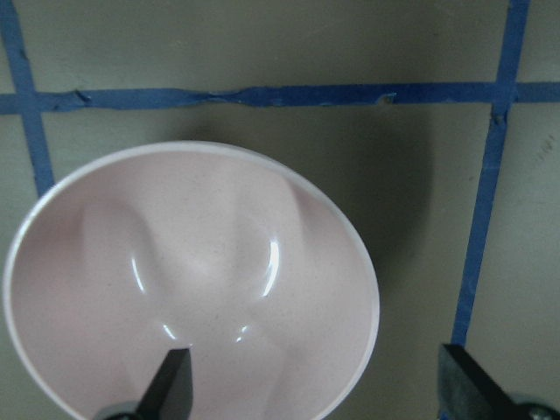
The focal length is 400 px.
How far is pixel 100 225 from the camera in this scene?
20.0 cm

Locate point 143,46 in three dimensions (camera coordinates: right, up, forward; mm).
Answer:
(-66, 75, 188)

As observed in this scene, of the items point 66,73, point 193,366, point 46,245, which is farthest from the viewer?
point 193,366

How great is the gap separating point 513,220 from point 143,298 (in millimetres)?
210

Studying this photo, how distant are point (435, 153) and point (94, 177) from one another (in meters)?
0.164

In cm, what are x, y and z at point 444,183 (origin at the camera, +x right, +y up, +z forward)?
(8.5, 1.3, 21.6)

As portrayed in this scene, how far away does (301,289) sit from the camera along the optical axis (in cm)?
21.8

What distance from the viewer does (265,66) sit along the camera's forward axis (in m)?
0.193

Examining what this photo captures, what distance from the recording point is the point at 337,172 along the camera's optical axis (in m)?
0.213

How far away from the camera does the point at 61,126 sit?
201 millimetres

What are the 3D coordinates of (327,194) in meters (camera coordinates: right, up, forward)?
(0.023, 0.007, 0.218)

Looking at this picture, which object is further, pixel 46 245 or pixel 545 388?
pixel 545 388

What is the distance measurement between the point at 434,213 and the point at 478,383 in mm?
119

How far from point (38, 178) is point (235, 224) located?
0.105m

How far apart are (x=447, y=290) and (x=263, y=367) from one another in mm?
117

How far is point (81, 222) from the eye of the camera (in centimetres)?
18.9

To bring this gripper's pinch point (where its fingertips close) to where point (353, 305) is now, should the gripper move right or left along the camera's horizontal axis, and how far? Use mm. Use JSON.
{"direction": "right", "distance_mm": 20}

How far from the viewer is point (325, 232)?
192 millimetres

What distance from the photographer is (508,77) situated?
0.197m

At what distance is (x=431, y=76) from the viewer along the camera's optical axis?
0.196 m

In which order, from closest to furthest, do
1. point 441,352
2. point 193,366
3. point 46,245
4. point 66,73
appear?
point 441,352 → point 46,245 → point 66,73 → point 193,366

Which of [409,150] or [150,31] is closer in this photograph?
[150,31]

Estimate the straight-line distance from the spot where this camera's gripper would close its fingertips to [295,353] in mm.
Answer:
59

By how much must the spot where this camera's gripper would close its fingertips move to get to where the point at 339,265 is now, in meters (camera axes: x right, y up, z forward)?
(0.015, 0.033, 0.029)

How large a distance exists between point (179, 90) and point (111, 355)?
0.449ft

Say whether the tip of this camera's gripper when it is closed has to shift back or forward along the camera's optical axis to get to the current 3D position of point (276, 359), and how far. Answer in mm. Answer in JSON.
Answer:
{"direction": "forward", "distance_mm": 62}
